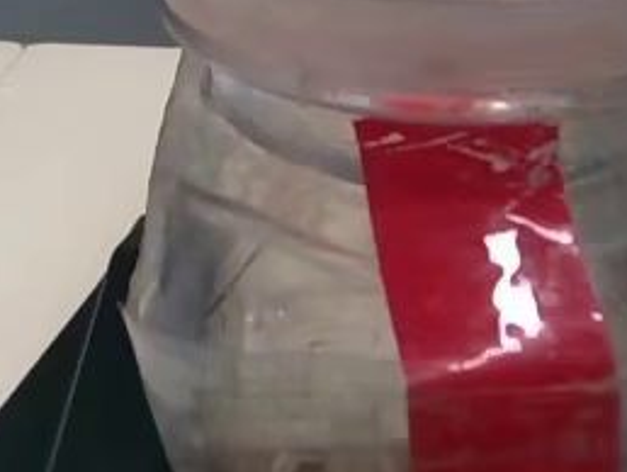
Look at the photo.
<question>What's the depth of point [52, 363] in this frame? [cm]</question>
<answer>Roughly 7 cm.</answer>
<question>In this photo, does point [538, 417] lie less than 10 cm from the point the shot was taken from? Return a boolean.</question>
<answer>True</answer>
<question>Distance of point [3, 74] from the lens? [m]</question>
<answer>Roughly 0.62 m.</answer>
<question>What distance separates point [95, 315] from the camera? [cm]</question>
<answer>Roughly 7 cm.</answer>
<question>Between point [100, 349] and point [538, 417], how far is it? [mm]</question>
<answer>Roughly 31 mm.</answer>
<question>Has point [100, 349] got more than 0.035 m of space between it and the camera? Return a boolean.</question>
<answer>True</answer>
